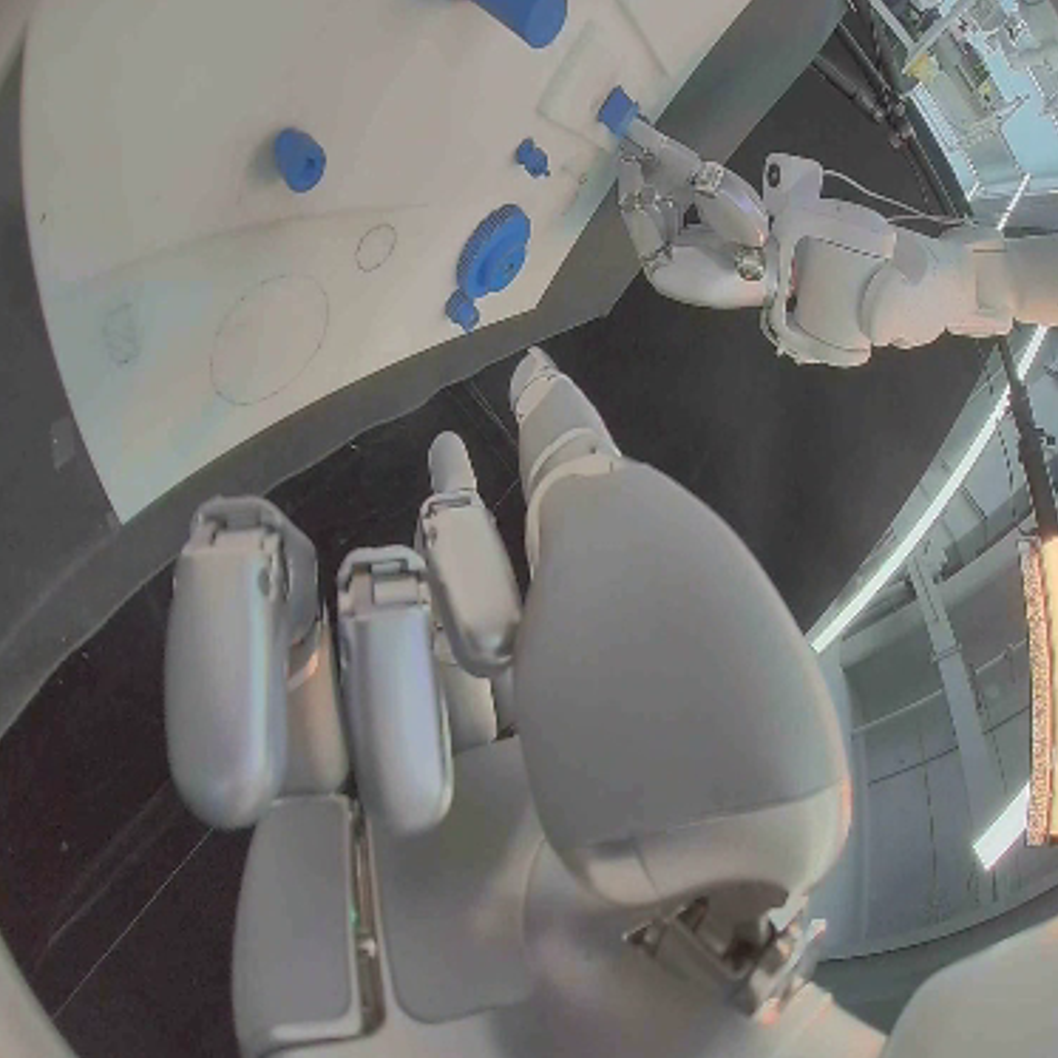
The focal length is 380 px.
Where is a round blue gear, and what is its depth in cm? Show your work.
Position in the image: (494, 253)
Edges: (466, 293), (524, 216)
Span in pixels = sqrt((524 - 466)^2 + (293 - 216)^2) = 96 px
True span ≈ 5.8 cm
Distance from the camera = focal length * true span / span in pixels = 380 * 5.8 / 96 = 23.0 cm
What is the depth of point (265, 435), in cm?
19.1
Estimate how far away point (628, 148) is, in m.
0.235
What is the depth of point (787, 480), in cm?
88.6
